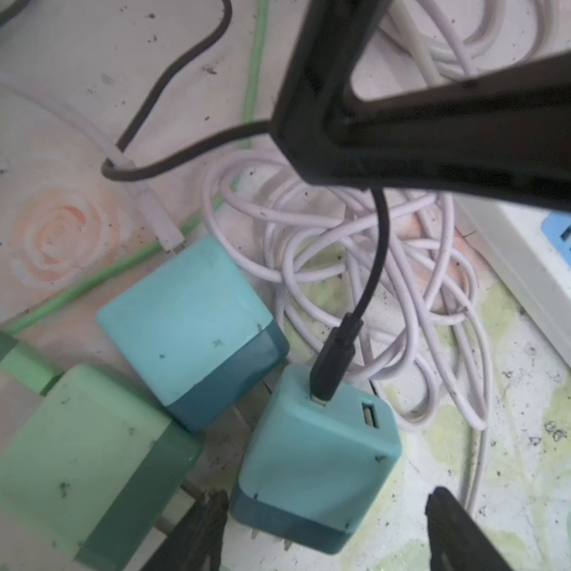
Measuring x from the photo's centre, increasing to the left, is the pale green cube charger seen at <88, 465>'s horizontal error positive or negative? Positive
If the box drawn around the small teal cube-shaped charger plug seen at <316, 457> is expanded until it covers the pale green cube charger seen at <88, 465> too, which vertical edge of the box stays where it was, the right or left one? Right
